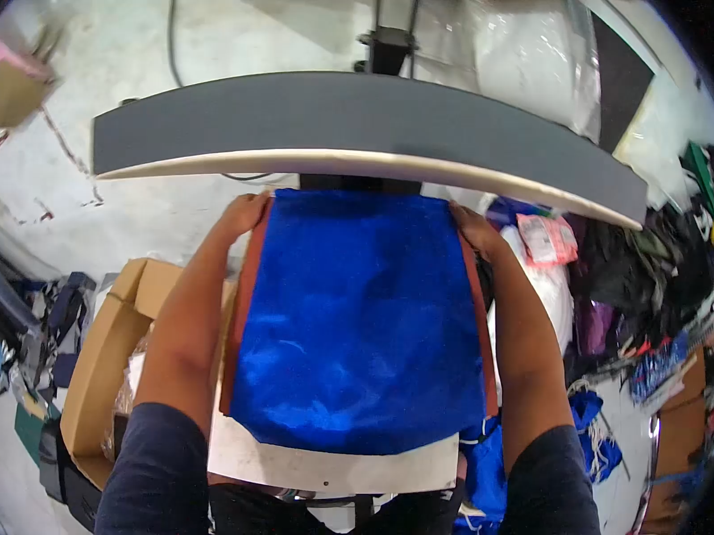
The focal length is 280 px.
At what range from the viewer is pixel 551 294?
2.063 feet

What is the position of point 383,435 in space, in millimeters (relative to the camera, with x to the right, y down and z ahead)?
(40, 220, 313)

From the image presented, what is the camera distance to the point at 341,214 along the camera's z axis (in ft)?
1.571

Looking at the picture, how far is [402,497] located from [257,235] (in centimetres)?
65.2

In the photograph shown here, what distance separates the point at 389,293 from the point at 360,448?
224mm

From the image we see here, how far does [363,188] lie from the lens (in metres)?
0.543

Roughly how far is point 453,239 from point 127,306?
775 millimetres

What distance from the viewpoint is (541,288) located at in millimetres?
639

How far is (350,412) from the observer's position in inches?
12.28

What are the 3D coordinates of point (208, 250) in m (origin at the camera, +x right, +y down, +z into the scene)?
(-0.196, -0.025, 0.327)

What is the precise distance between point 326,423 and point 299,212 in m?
0.340

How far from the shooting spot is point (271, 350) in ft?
1.083

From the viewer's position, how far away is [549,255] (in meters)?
0.619

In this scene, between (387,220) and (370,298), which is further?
(387,220)

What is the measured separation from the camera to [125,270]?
0.561 metres

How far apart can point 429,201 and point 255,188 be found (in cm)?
47.9

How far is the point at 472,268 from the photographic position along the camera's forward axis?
17.69 inches

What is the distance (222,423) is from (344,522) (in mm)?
843

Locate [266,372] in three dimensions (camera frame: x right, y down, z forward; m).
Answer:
(-0.112, 0.133, 0.315)
